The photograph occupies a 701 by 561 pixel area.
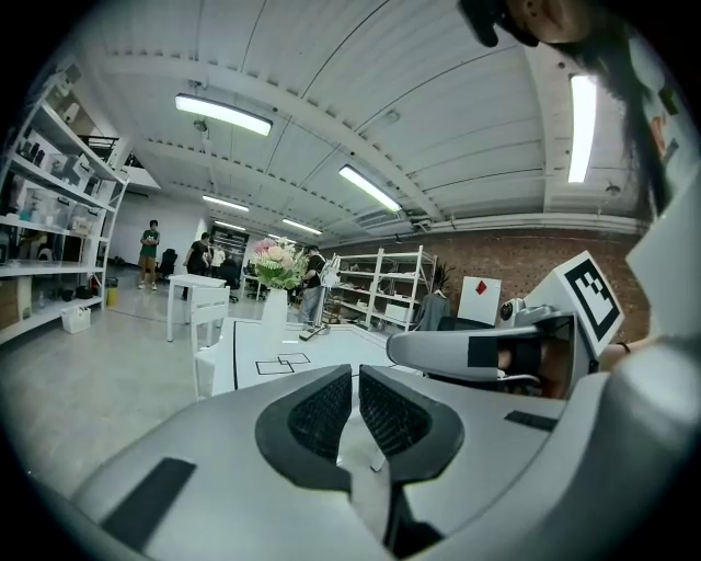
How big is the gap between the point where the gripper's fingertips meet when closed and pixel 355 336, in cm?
80.1

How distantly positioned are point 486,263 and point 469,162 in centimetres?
162.5

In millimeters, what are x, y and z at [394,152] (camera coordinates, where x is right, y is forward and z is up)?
(558, 1818, 1708)

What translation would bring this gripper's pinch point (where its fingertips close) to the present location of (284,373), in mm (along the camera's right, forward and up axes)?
(-187, 275, -186)

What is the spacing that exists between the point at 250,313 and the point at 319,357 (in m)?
3.479

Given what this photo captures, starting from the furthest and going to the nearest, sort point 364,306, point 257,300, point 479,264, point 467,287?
point 257,300 > point 364,306 > point 479,264 > point 467,287

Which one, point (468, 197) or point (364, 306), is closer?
point (468, 197)

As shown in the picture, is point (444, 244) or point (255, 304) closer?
point (444, 244)

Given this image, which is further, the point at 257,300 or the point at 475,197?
the point at 257,300

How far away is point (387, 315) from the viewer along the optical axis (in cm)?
306.9

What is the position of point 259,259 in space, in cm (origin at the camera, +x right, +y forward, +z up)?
(-23.3, 37.9, 5.8)

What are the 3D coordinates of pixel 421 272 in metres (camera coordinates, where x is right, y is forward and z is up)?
(1.243, 2.860, 0.180)

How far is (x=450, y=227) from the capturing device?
8.759 ft

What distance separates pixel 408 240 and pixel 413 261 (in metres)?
0.676

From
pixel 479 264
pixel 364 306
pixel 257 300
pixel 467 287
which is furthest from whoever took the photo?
pixel 257 300

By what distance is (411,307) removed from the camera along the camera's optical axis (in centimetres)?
269.9

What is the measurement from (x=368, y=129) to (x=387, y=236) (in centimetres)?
285.8

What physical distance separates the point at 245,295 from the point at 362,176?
16.927 feet

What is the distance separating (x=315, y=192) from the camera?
3.277m

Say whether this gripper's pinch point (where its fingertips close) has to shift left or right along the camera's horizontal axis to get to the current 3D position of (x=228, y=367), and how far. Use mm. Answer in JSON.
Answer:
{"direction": "left", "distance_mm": 311}

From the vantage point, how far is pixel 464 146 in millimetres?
1357

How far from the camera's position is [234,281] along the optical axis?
400.2 cm

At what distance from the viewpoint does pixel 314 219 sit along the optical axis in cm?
483.7

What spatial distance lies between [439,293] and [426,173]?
1.852 meters

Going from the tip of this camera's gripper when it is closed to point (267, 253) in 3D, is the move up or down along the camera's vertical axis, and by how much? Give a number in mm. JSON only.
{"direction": "up", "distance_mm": 124}

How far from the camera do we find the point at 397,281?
3.707 meters

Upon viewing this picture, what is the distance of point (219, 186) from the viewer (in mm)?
3150
